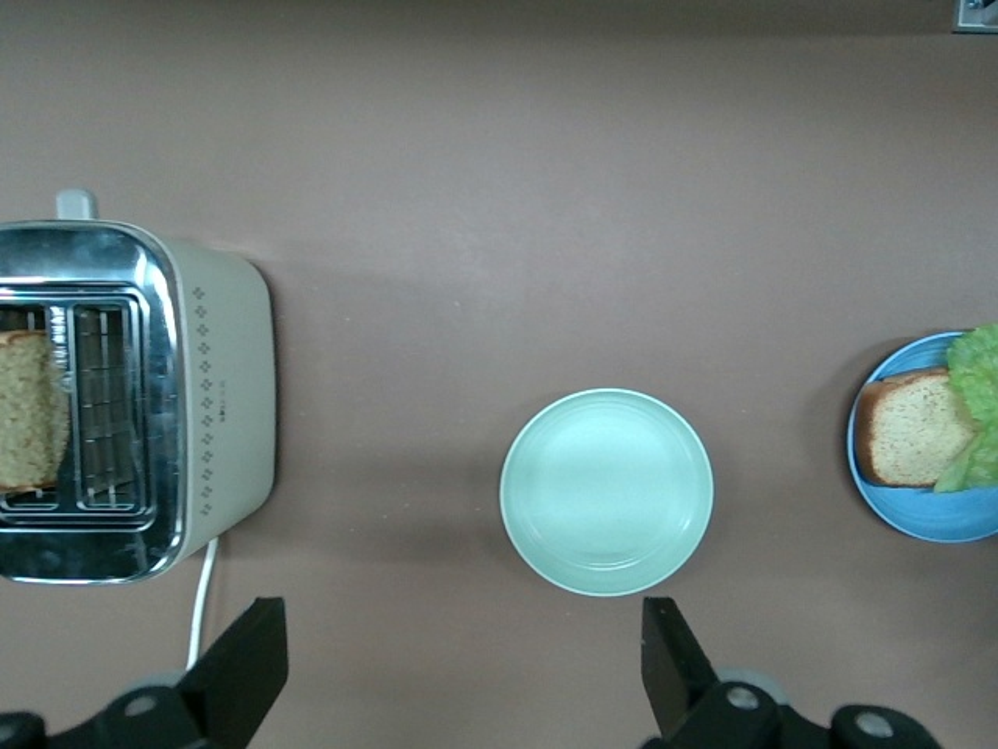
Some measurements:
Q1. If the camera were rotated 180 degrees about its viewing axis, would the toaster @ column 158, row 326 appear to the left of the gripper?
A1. no

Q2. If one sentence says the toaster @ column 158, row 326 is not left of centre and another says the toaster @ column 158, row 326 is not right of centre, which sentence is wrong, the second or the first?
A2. the first

